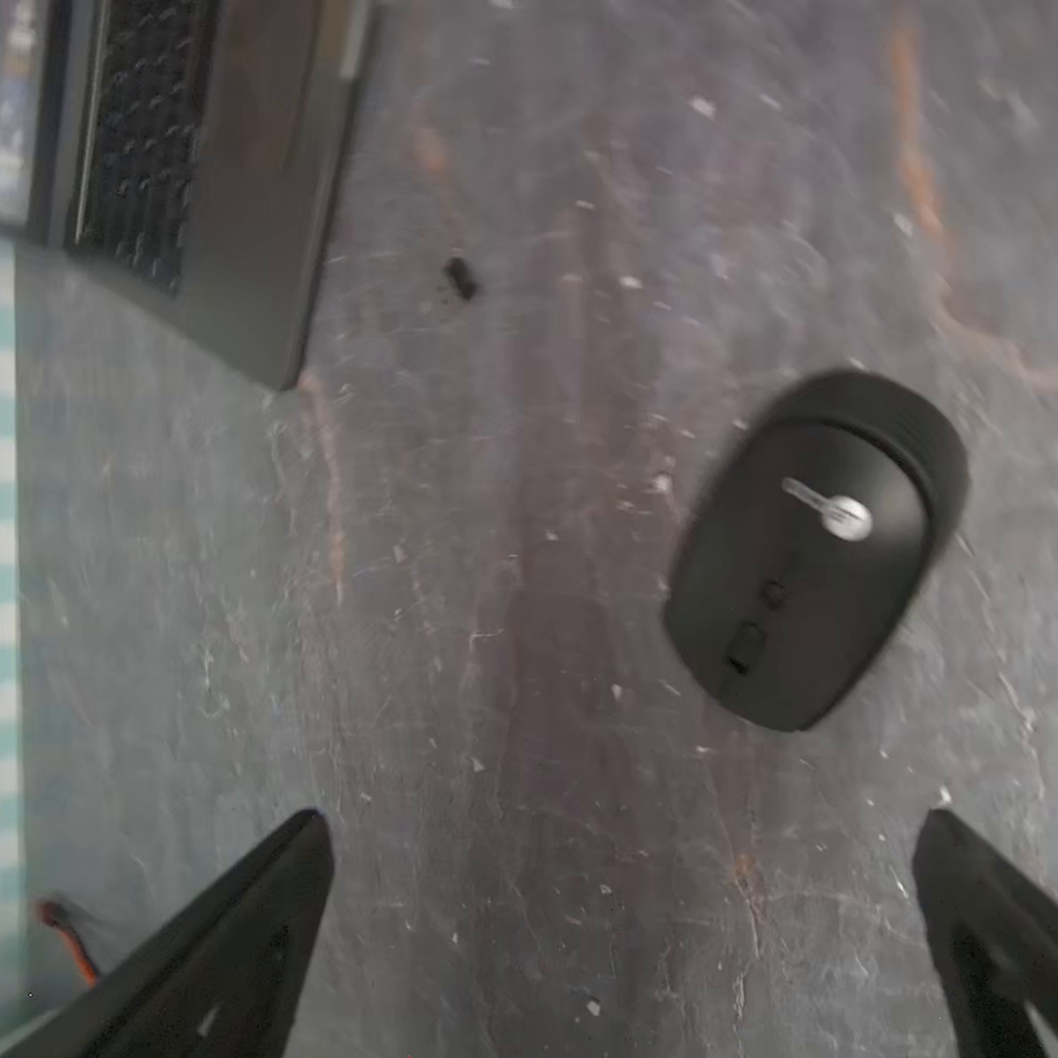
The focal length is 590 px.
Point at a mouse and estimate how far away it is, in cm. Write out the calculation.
Pixel: (794, 607)
Endpoints: (714, 697), (906, 388)
Span in the image = √((906 - 714)² + (697 - 388)²) = 364 px
Actual span ≈ 9.8 cm
Depth = focal length × actual span / span in the image = 590 × 9.8 / 364 = 15.9 cm
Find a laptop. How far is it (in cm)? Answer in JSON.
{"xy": [124, 130], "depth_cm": 31.4}
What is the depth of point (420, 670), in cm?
24.9
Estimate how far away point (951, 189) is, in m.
0.153
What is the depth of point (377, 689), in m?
0.261
